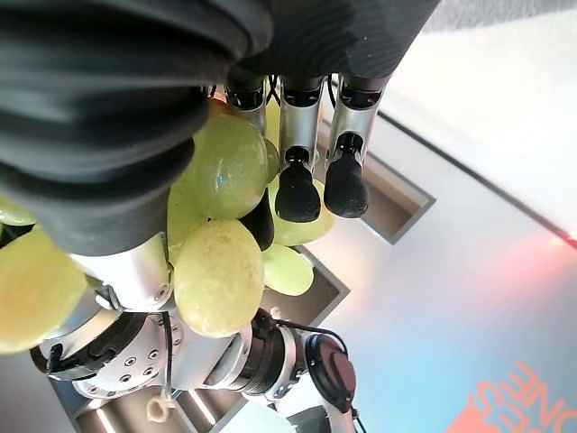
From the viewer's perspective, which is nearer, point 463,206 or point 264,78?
point 264,78

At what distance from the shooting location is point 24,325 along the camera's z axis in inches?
4.39

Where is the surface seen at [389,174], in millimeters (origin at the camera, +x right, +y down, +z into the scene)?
(537, -268, 1354)

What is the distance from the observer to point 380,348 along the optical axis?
1097mm

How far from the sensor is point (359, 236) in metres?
1.26

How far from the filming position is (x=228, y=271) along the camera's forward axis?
0.10 m

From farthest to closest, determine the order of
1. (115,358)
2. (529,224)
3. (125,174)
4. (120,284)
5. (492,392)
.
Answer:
(529,224) → (492,392) → (115,358) → (120,284) → (125,174)

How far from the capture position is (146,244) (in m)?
0.08

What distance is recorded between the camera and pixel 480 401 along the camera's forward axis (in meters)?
1.01

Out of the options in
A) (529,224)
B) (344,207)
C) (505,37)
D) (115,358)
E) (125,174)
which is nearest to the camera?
(125,174)

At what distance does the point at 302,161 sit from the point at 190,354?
0.15m

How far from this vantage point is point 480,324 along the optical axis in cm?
109.6

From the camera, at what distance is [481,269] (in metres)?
1.17

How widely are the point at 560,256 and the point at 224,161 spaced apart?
159.8 centimetres

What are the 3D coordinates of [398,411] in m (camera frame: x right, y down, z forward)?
(0.434, 0.640, 1.021)

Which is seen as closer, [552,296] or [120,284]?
[120,284]

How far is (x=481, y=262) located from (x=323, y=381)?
3.984ft

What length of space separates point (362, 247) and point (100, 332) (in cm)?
118.4

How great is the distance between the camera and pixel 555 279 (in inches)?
44.89

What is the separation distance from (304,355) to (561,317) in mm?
1361

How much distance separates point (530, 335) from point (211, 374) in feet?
4.42

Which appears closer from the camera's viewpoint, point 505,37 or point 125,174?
point 125,174

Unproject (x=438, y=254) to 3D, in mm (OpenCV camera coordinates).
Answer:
(680, 98, 1198)
